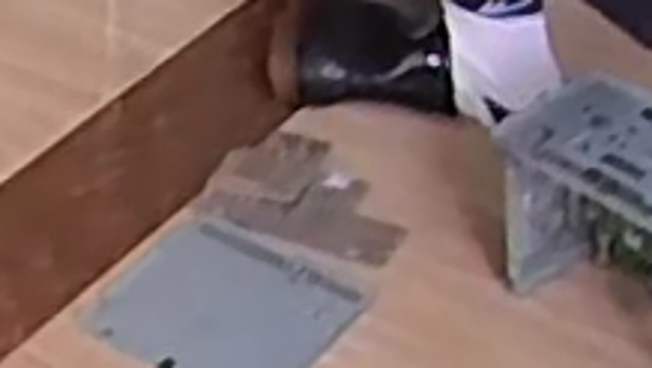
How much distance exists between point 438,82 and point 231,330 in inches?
10.18

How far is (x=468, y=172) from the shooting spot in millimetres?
1283

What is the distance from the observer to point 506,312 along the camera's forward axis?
1.186 meters

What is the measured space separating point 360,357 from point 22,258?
0.905 ft

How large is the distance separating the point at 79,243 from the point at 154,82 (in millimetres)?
172

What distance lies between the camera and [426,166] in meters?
1.289

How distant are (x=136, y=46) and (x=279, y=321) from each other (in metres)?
0.460

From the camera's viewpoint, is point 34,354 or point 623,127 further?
point 34,354

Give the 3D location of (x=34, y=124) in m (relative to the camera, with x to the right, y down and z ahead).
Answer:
(-0.239, -0.049, 1.367)

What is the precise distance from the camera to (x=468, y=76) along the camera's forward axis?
50.23 inches

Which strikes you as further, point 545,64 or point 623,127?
point 545,64

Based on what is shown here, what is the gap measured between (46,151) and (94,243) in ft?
0.355

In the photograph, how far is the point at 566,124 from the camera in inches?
43.74

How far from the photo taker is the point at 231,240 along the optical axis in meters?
1.254

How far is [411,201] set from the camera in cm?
127.1

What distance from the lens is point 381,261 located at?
1.227 metres

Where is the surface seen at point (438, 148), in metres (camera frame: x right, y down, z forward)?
(0.087, -0.028, 1.297)

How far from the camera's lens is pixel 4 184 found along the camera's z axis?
1.310 meters

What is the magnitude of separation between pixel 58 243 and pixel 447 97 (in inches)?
12.55

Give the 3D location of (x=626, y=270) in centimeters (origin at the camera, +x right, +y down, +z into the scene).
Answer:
(20.9, 6.0, 116.4)
